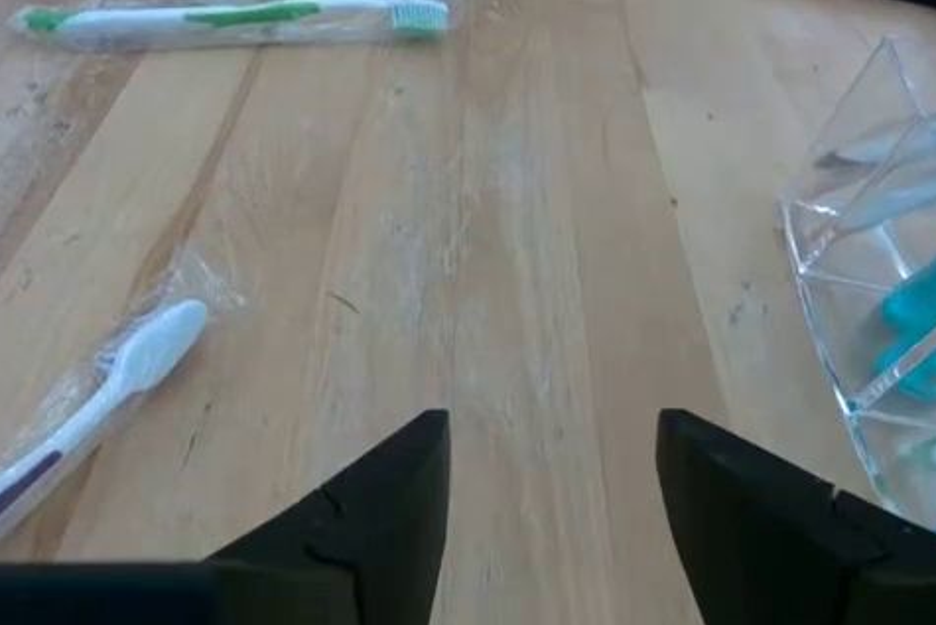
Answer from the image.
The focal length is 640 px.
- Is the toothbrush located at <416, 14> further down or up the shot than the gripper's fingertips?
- Up
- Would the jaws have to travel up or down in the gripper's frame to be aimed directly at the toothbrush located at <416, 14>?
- Up
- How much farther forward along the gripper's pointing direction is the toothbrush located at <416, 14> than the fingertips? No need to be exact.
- Roughly 26cm
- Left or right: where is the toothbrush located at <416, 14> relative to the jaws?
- Left
